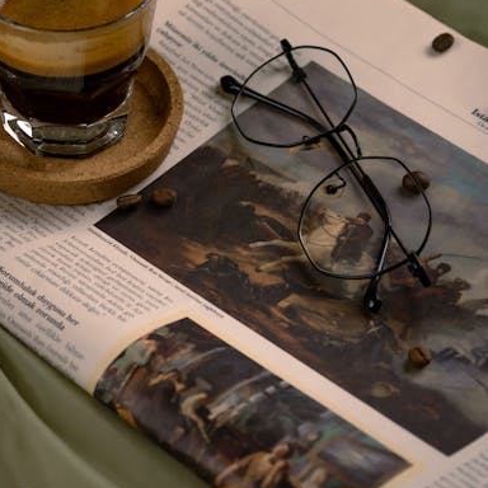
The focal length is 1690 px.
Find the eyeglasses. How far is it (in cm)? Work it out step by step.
Pixel: (336, 193)
Endpoints: (270, 59), (422, 285)
Size in the image = √((422 − 270)² + (285 − 59)²) = 272 px
Physical size ≈ 11.2 cm
Depth = focal length × physical size ÷ size in the image = 1690 × 11.2 ÷ 272 = 69.6 cm
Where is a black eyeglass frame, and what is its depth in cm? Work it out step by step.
Pixel: (345, 165)
Endpoints: (268, 59), (423, 285)
Size in the image = √((423 − 268)² + (285 − 59)²) = 274 px
Physical size ≈ 11.3 cm
Depth = focal length × physical size ÷ size in the image = 1690 × 11.3 ÷ 274 = 69.7 cm
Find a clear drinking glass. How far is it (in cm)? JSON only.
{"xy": [64, 24], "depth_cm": 66.8}
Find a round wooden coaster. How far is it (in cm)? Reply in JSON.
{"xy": [65, 172], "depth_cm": 67.7}
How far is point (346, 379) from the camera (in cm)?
62.8
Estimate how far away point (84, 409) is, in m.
0.625
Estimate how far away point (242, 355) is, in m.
0.632
